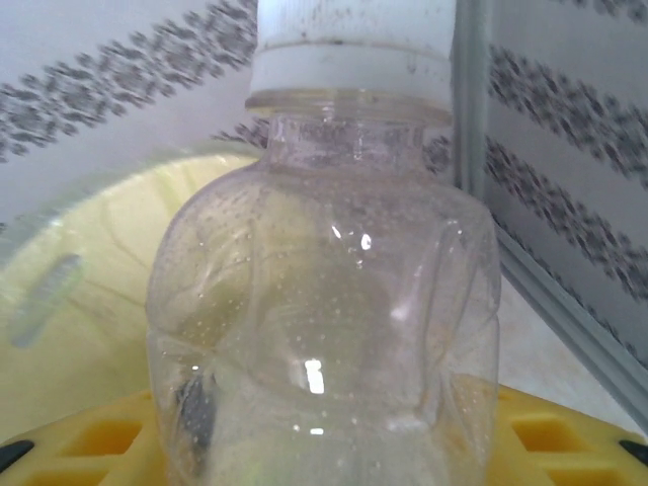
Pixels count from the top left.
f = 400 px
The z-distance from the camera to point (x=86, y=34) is 398 millimetres.
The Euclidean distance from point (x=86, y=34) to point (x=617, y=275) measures 622 millimetres.
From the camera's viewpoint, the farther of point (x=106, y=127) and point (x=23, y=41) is point (x=106, y=127).
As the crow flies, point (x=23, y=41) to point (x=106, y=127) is 104 millimetres.
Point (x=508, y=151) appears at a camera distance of 547 millimetres.
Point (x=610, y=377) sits 439 millimetres from the camera.
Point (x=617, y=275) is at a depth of 442 millimetres.
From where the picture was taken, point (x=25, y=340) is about 312 millimetres away.
